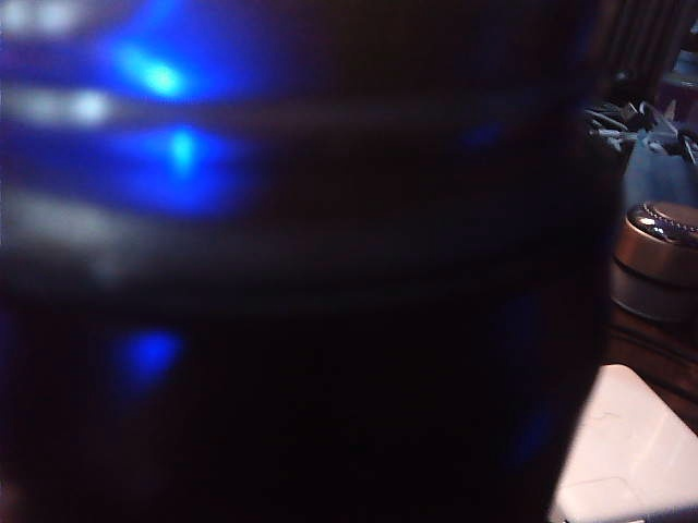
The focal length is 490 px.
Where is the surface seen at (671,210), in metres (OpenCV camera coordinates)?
(0.208, -0.032, 0.329)

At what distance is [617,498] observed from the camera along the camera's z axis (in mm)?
184

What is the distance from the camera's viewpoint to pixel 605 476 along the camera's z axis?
192mm

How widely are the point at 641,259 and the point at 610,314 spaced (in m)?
0.042

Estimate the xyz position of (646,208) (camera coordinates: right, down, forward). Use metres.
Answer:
(0.195, -0.034, 0.334)

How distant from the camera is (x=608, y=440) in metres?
0.207

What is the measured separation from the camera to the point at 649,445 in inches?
8.13

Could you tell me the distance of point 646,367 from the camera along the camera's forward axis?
293 millimetres

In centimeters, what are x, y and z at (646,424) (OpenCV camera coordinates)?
(12.7, 7.2, 21.7)

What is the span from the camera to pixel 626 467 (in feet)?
0.643

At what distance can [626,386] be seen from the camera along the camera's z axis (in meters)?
0.237

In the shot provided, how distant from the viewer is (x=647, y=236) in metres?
0.318

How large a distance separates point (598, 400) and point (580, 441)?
3.0 centimetres

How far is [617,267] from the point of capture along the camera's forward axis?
0.340m

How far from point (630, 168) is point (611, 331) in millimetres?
158
